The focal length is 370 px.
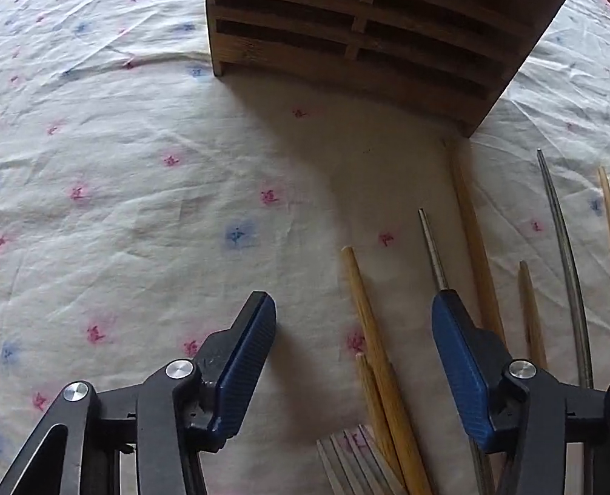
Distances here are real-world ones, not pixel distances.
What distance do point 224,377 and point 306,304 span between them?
0.057 m

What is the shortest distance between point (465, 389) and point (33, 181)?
188mm

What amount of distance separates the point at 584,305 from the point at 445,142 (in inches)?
4.30

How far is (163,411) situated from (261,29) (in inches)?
6.04

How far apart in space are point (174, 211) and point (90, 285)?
46 mm

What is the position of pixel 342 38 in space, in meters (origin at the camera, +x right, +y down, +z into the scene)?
(0.014, -0.088, 0.140)

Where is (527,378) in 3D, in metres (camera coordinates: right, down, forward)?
(0.049, 0.032, 0.071)

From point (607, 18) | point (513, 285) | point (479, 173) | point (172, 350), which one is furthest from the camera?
point (607, 18)

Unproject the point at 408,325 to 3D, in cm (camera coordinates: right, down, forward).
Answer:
(3.8, 3.0, 13.5)

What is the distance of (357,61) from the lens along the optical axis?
15.1 cm

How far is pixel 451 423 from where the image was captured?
0.398 feet

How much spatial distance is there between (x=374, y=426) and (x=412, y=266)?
0.064m

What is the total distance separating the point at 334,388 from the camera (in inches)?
4.90

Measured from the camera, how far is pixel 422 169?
162 mm

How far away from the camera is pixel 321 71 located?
0.161m

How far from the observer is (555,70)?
0.211 meters

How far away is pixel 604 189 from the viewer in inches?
6.76

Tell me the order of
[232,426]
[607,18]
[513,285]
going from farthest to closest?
[607,18], [513,285], [232,426]

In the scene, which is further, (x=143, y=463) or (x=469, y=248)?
(x=469, y=248)

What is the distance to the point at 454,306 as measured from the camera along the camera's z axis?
104 millimetres

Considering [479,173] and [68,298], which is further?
[479,173]

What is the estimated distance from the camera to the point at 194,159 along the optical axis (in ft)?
0.501

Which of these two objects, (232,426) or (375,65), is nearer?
(232,426)
